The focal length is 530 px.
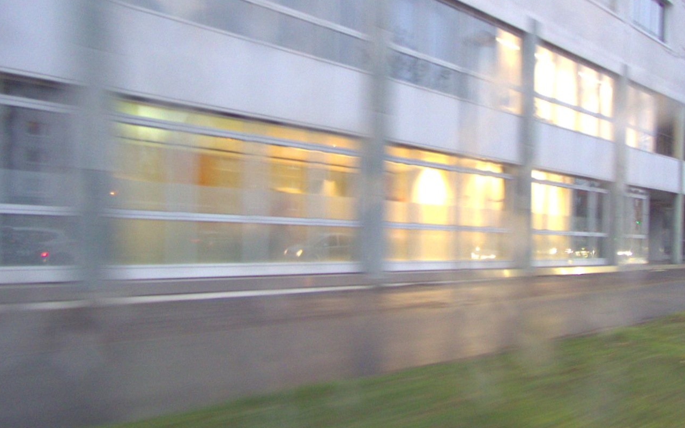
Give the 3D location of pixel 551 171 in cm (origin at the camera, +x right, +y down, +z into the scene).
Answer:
(619, -120, 1542)

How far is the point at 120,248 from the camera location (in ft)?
28.4

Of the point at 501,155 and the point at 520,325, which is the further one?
the point at 501,155

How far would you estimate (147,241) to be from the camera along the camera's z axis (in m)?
8.86

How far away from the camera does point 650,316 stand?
7.69m

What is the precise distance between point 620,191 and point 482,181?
19.8 ft

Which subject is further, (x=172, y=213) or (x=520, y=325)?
(x=172, y=213)

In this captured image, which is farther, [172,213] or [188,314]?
[172,213]

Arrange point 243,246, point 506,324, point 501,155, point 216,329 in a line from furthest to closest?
point 501,155 → point 243,246 → point 506,324 → point 216,329

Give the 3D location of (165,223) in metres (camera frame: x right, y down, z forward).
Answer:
(-2.89, 0.17, 9.04)

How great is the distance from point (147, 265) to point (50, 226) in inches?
57.6

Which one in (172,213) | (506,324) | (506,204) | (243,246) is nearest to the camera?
(506,324)

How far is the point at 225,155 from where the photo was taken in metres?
15.3

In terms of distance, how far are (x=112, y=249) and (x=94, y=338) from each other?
253cm

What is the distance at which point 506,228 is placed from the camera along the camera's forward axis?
14232 millimetres

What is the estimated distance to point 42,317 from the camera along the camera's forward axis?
7.44m

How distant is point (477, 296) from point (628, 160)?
10.9 m

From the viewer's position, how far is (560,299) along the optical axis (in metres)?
9.53

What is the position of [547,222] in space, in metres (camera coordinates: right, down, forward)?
(6.09, 0.25, 15.40)

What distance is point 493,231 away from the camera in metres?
14.0

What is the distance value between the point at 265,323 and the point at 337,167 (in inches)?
436

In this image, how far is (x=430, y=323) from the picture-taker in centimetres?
698

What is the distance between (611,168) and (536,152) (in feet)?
15.2
